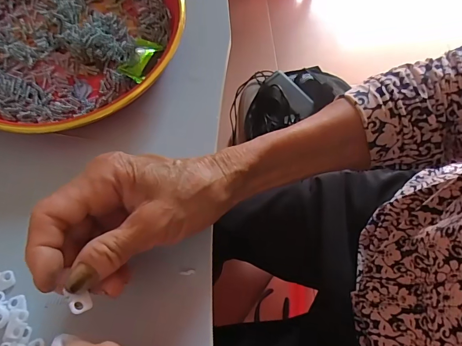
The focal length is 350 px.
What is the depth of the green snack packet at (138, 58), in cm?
30.6
